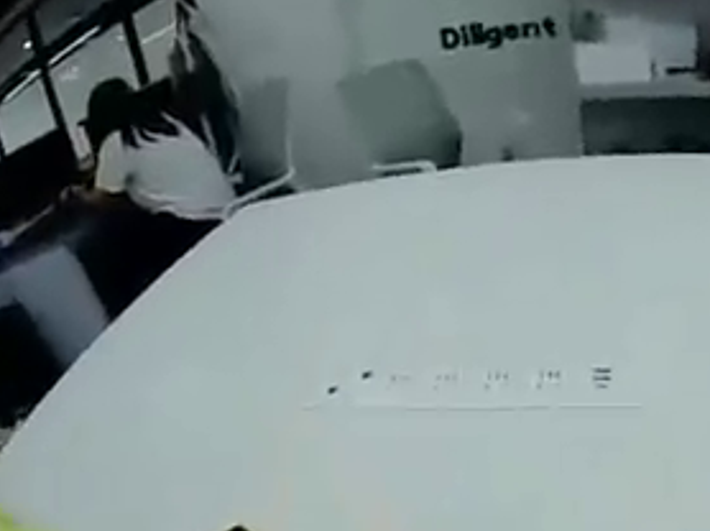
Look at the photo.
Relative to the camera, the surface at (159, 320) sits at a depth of 74.3 centimeters.
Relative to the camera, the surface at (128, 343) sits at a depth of 71.1 centimeters.
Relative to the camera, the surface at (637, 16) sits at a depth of 198.0 centimeters.
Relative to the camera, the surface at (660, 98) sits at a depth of 179.0 centimeters.
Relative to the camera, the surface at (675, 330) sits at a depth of 39.6 centimeters.
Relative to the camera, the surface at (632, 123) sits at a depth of 190.3 centimeters.
